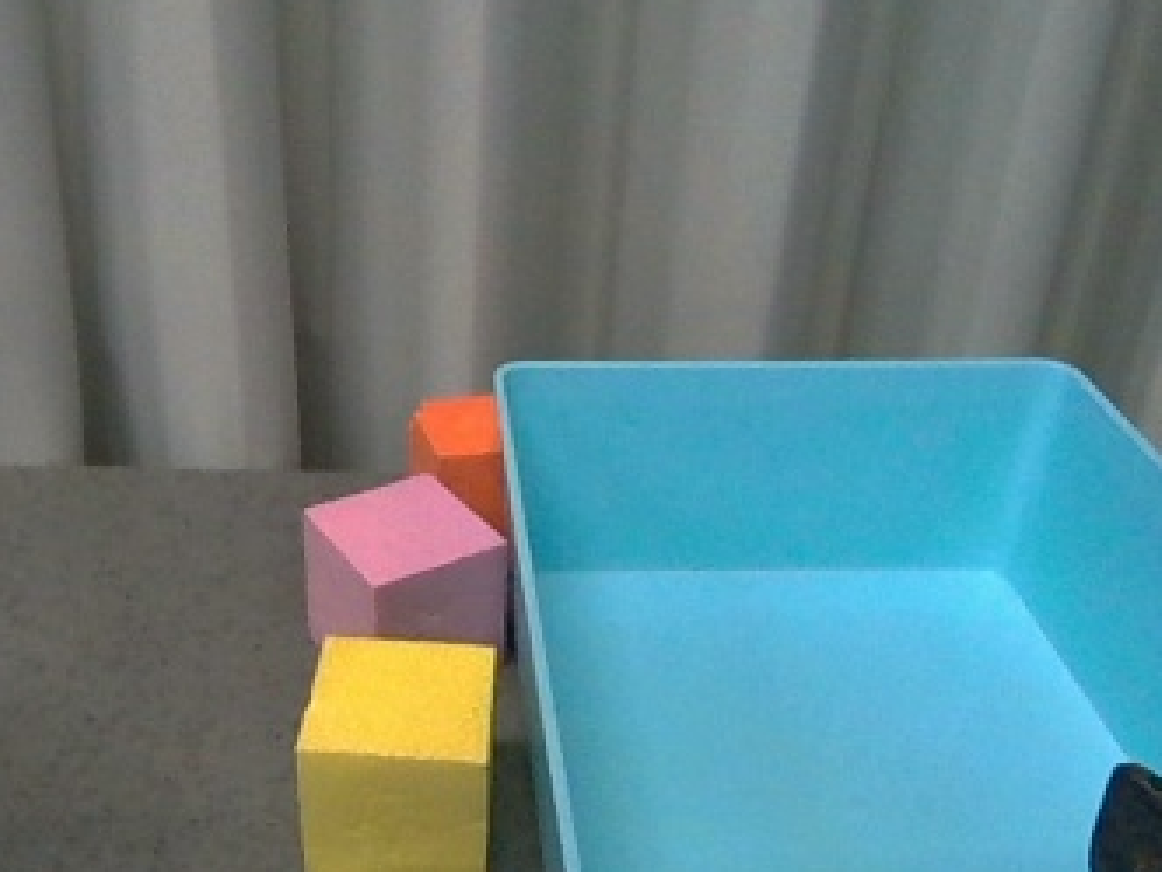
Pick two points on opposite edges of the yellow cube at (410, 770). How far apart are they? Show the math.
Actual span ≈ 5.9 cm
Edge pixels: (297, 765), (486, 774)
Apparent span = √((486 − 297)² + (774 − 765)²) = 189 px
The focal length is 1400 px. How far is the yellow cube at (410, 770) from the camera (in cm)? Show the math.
Distance = focal length × actual span ÷ apparent span = 1400 × 5.9 ÷ 189 = 43.7 cm
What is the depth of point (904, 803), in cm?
49.7
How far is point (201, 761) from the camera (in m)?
0.521
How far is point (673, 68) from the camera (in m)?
0.648
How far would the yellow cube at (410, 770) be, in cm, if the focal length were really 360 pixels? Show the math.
Distance = focal length × actual span ÷ apparent span = 360 × 5.9 ÷ 189 = 11.2 cm
